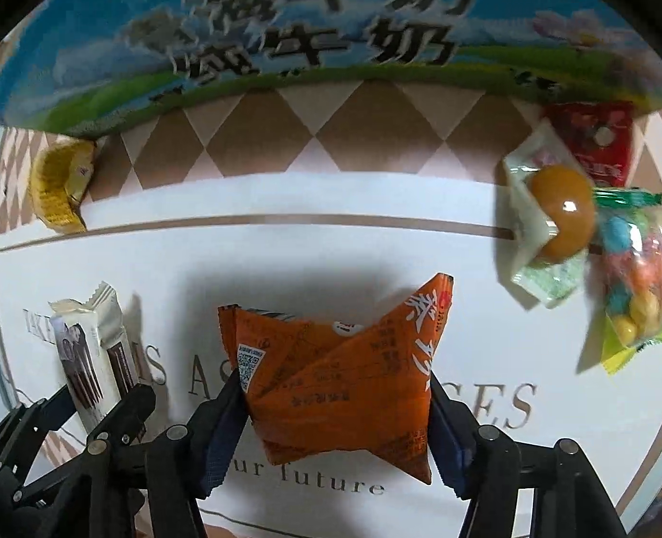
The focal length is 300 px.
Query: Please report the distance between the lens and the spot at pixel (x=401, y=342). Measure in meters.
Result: About 0.082 meters.
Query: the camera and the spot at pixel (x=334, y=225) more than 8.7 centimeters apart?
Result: Yes.
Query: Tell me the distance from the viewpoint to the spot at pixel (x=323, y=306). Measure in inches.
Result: About 4.5 inches.
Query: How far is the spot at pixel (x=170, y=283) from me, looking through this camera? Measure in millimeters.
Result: About 128 millimeters.
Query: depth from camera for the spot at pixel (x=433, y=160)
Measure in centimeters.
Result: About 10.3 centimeters.
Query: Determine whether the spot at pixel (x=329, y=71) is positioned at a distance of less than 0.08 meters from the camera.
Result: No.
